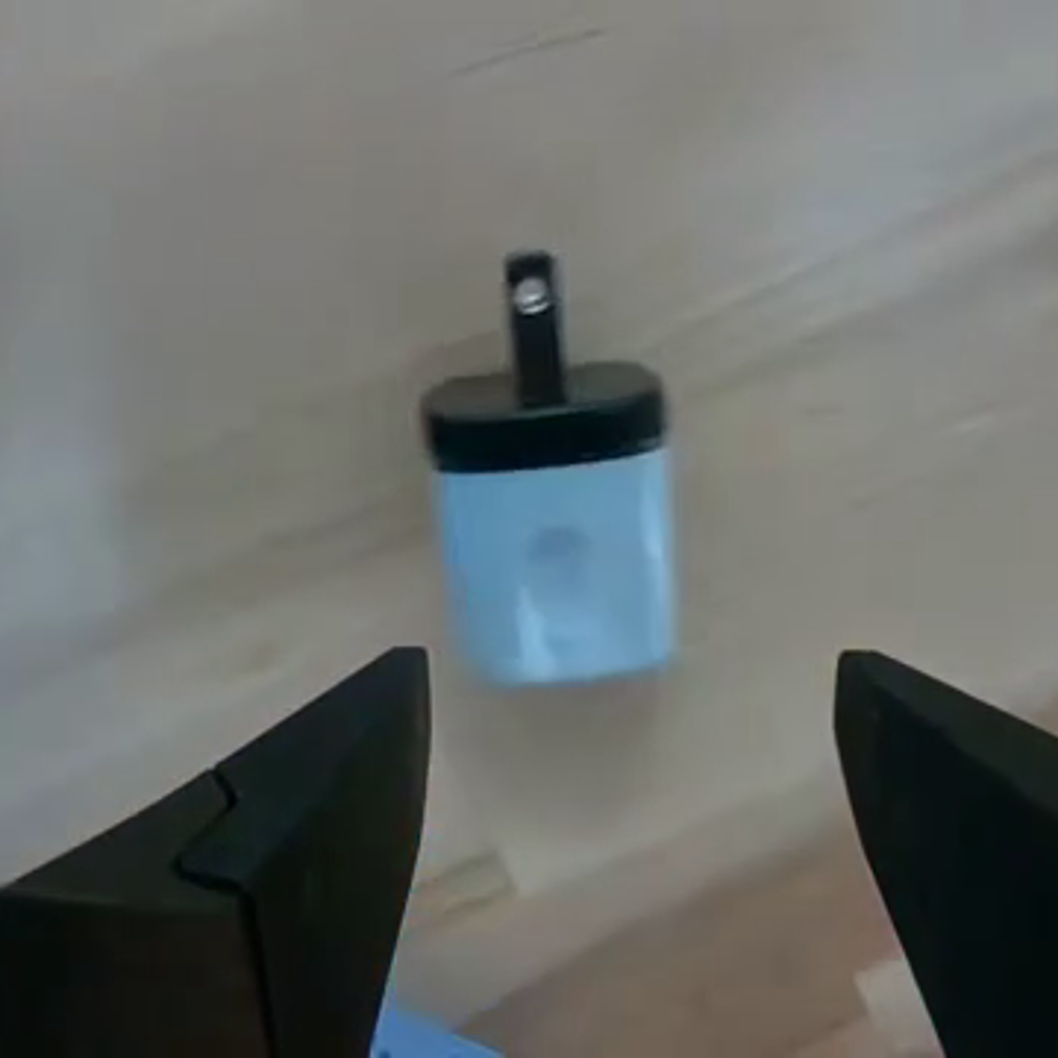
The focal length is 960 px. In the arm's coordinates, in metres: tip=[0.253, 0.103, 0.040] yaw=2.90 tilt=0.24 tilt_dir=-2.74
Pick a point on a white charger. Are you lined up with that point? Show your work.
White charger: pixel (553, 530)
Where the gripper would land: (611, 677)
Gap right in the picture ≈ -0.008 m
Gap up in the picture ≈ 0.020 m
Picture right, in the arm's axes = (cos(yaw), sin(yaw)) = (cos(2.90), sin(2.90)) = (-0.971, 0.239)
Picture up, in the arm's axes = (-sin(yaw), cos(yaw)) = (-0.239, -0.971)
Move = gap right × picture right + gap up × picture up = -0.008 × (-0.971, 0.239) + 0.020 × (-0.239, -0.971) = (0.003, -0.021) m
Goal = tip + move = (0.253, 0.103) + (0.003, -0.021) = (0.256, 0.082) m
Length of the move = √(0.003² + (-0.021)²) = 0.021 m
Lined up (within 0.02 m)? 0.021 ≥ 0.02, so no
